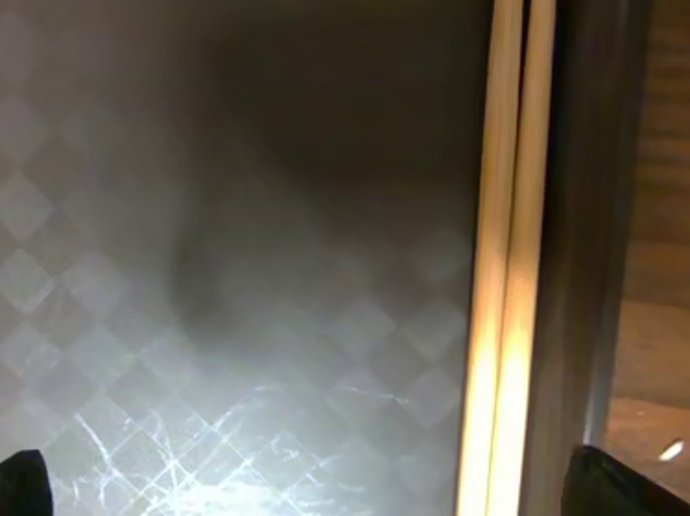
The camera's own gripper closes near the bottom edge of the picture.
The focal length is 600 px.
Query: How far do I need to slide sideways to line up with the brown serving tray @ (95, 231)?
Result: left: 52 millimeters
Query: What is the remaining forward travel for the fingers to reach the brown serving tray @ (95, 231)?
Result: roughly 63 millimeters
